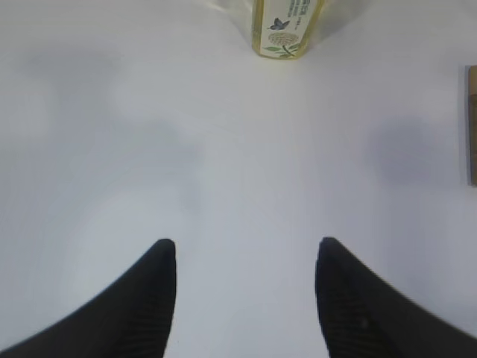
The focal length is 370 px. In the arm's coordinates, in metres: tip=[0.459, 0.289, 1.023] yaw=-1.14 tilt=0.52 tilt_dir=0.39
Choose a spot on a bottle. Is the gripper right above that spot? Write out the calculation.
Bottle: at (284, 22)
Where the gripper would land: (236, 237)
Error right in the image ~ 0.040 m
Error up in the image ~ 0.191 m
Image right, in the arm's axes = (cos(yaw), sin(yaw)) = (cos(-1.14), sin(-1.14)) = (0.418, -0.909)
Image up, in the arm's axes = (-sin(yaw), cos(yaw)) = (0.909, 0.418)
Move = error right * image right + error up * image up = 0.040 * (0.418, -0.909) + 0.191 * (0.909, 0.418) = (0.190, 0.043) m
Target = tip + move = (0.459, 0.289) + (0.190, 0.043) = (0.649, 0.332) m
Distance to move = sqrt(0.190**2 + 0.043**2) = 0.195 m
Lined up (within 0.02 m)? 0.195 >= 0.02, so no
